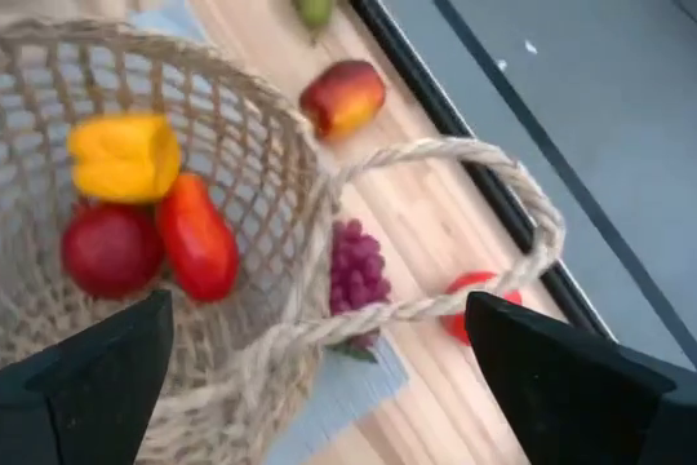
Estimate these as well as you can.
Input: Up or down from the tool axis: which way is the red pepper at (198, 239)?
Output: Down.
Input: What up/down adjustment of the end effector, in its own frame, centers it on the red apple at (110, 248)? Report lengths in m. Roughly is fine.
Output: 0.07 m down.
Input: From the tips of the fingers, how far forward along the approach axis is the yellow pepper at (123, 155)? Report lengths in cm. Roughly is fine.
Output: 20 cm.
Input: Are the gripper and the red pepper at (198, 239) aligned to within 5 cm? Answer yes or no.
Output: No.
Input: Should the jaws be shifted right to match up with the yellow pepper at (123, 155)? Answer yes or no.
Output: No.
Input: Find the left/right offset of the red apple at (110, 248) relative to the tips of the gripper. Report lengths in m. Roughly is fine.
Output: 0.16 m left.
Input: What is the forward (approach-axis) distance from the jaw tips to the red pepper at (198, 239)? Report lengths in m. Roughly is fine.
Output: 0.22 m.
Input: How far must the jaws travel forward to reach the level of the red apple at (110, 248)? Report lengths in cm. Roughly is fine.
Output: 22 cm.
